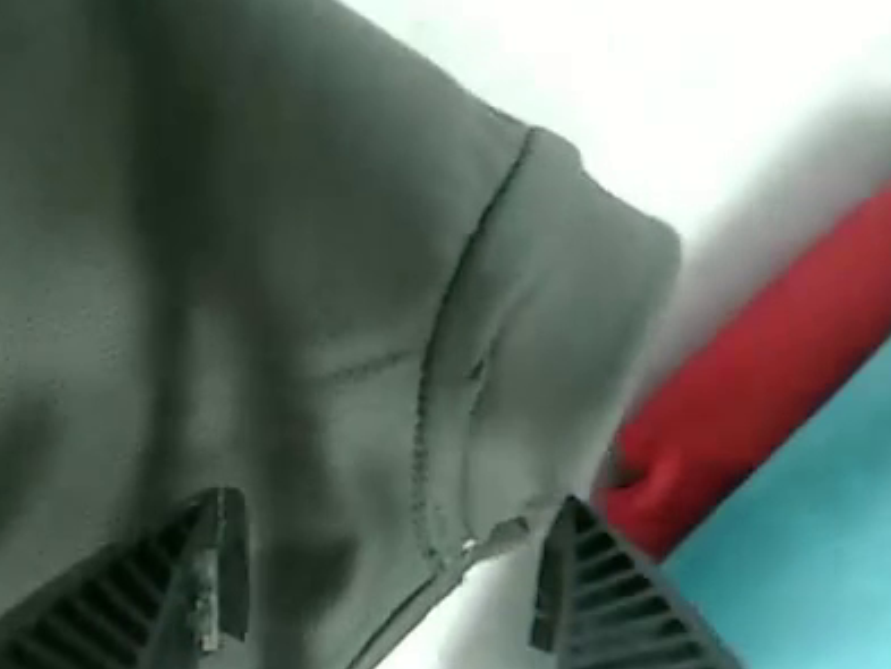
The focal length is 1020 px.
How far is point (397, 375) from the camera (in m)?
0.152
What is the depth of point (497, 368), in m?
0.150
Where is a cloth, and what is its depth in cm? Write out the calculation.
Position in the image: (737, 400)
Edge pixels: (777, 279), (859, 363)
Size in the image = sqrt((859 - 777)^2 + (363 - 279)^2) = 117 px
Actual size ≈ 1.8 cm
Distance from the camera = focal length * actual size / size in the image = 1020 * 1.8 / 117 = 15.7 cm
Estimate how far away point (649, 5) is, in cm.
14.9
